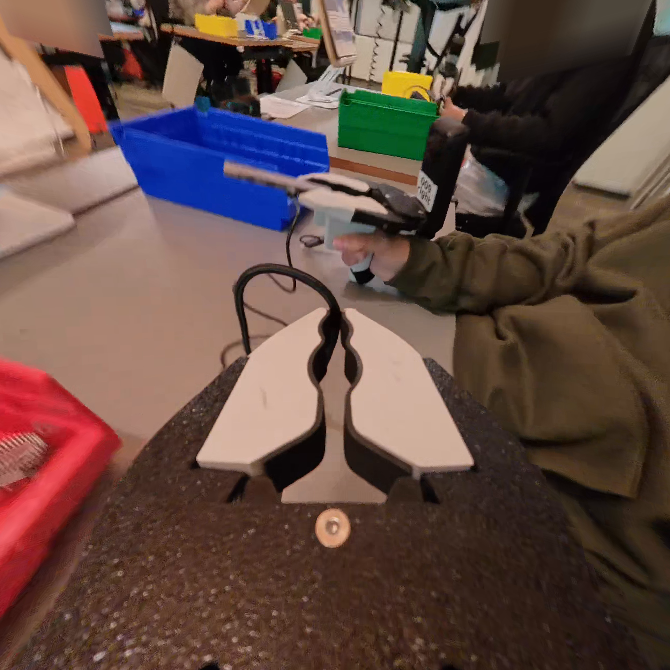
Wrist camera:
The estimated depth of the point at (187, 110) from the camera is 538 mm.
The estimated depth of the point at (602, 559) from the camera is 220 mm.
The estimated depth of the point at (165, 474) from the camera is 61 mm.
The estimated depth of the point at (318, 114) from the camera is 1008 mm.
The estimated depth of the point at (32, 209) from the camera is 425 mm.
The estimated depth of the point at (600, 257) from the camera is 324 mm.
